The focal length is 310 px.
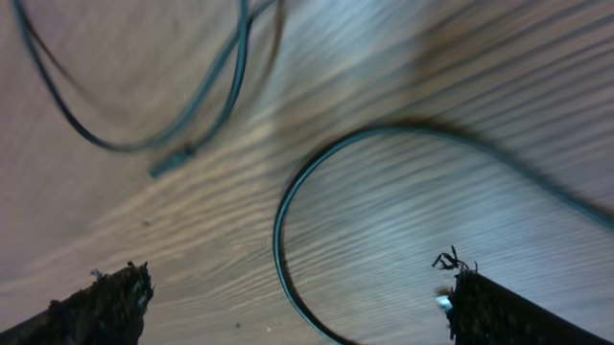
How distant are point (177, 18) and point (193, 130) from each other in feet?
0.190

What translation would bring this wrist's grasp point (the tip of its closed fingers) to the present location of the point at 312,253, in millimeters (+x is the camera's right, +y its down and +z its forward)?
(5, 17, 100)

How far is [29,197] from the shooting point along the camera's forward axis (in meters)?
0.249

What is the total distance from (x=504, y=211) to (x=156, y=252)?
231 mm

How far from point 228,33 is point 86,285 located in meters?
0.275

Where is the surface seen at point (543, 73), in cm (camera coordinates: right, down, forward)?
(9.4, -3.9, 12.2)

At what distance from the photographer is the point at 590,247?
0.483 feet

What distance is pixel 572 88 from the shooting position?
0.397 ft

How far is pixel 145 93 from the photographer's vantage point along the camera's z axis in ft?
0.574

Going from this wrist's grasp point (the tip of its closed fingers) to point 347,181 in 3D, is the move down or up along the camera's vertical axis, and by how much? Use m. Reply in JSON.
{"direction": "up", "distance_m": 0.029}

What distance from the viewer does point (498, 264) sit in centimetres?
16.4

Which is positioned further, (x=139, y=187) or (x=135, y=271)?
(x=139, y=187)

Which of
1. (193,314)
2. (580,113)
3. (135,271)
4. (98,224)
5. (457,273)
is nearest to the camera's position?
(135,271)

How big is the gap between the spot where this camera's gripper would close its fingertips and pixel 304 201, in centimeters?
8.6

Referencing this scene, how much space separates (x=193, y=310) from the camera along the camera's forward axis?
25.8 centimetres

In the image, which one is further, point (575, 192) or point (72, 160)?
point (72, 160)

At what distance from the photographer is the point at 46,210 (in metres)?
0.250

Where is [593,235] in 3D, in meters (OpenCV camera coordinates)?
(0.135, 0.030, 0.144)

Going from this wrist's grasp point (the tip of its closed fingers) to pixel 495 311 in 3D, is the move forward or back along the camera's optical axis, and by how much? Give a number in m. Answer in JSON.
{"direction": "back", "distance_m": 0.019}

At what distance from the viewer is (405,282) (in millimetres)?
186

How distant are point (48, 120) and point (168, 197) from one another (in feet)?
0.311

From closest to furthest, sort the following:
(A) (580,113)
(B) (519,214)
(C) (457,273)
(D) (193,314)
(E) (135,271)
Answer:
(E) (135,271) → (A) (580,113) → (B) (519,214) → (C) (457,273) → (D) (193,314)

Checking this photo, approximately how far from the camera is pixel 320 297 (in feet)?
0.690

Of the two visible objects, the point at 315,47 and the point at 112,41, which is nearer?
the point at 315,47

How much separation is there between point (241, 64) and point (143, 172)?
0.104 metres

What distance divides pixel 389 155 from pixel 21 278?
384 mm

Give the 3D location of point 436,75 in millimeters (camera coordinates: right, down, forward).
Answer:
(56, -41, 132)
